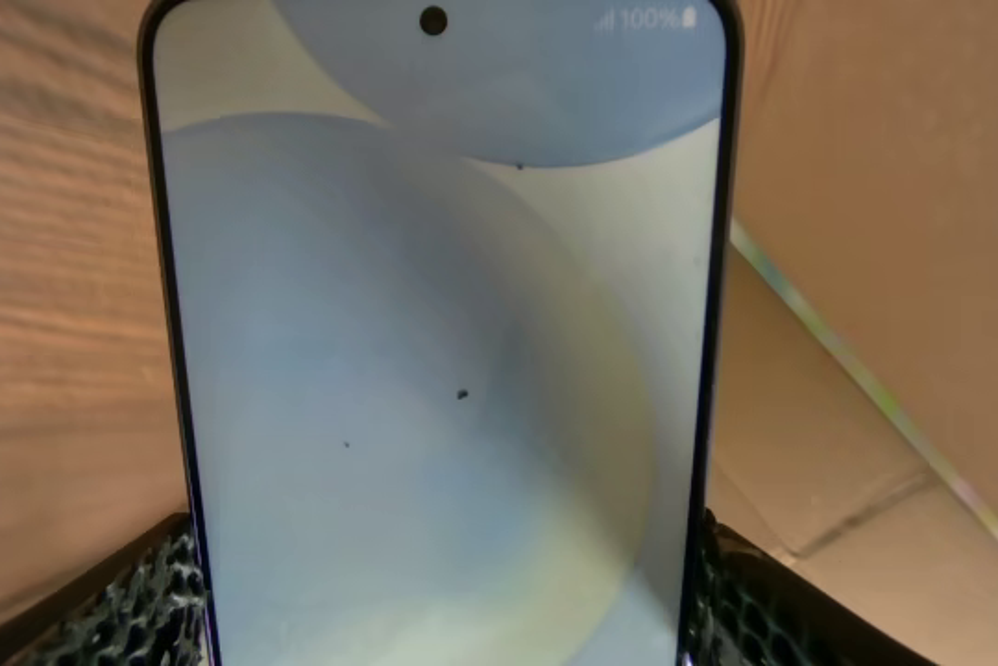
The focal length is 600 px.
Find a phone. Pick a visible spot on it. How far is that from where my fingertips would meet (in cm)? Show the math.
Where the fingertips would meet: at (452, 547), depth ≈ 9.5 cm
Phone: at (442, 167), depth ≈ 7.6 cm
Forward = object depth - fingertip depth = 7.6 - 9.5 = -1.9 cm
Right of the fingertips ≈ -0.1 cm
Down from the fingertips ≈ -5.5 cm
Total distance = sqrt(forward^2 + right^2 + down^2) = sqrt((-1.9)^2 + (-0.1)^2 + (-5.5)^2) = 5.8 cm
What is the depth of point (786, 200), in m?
0.632
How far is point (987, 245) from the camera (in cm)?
40.4
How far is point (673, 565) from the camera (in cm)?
8.6
